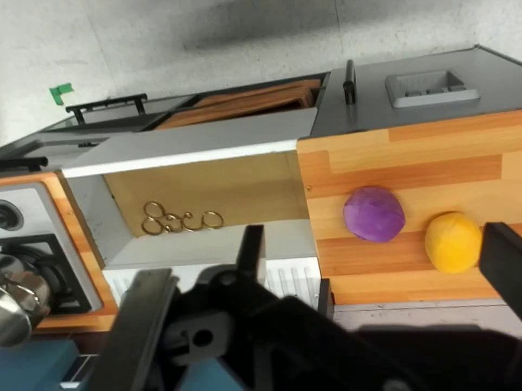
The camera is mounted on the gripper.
the purple ball physical width - 7 centimetres.
range to the purple ball - 43 centimetres.
